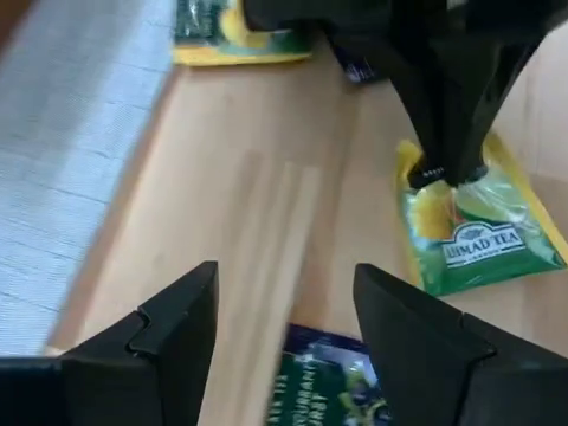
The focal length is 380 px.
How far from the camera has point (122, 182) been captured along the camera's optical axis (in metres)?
0.188

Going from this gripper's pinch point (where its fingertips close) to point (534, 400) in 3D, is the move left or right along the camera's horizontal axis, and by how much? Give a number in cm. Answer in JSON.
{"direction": "right", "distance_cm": 2.8}

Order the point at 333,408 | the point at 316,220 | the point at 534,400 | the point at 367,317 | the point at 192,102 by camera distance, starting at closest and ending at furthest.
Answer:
1. the point at 534,400
2. the point at 367,317
3. the point at 333,408
4. the point at 316,220
5. the point at 192,102

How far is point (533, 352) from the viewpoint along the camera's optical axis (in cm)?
6.3

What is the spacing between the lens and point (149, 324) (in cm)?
6.6

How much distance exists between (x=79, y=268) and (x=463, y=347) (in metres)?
0.169

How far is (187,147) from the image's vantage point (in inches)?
7.60

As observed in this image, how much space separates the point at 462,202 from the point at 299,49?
11.3cm

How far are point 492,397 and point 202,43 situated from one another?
209 mm

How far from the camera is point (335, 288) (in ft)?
0.558

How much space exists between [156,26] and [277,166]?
0.373ft

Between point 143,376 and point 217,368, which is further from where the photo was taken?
point 217,368

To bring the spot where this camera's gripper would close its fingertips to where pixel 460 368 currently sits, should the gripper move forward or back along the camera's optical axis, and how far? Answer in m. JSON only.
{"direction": "back", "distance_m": 0.048}

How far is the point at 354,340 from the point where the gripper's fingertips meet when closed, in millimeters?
67

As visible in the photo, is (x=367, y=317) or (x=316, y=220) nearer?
(x=367, y=317)

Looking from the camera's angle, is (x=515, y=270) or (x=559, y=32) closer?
(x=515, y=270)

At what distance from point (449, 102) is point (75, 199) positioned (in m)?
0.176

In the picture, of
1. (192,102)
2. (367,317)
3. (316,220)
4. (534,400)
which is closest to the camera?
(534,400)

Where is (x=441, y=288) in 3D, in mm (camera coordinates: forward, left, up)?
(161, -64, -31)

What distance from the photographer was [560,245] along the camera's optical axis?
0.159m

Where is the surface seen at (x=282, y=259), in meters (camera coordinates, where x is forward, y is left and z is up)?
(0.175, 0.001, -0.021)

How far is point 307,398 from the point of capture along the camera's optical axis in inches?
6.14

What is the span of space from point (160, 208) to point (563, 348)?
18.4 centimetres

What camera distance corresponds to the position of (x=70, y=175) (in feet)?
0.624

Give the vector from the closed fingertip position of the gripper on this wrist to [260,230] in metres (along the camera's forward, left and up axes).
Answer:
(0.069, 0.014, 0.012)

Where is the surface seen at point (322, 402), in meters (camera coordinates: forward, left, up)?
(0.155, -0.015, -0.077)

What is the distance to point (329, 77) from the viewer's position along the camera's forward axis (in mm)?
203
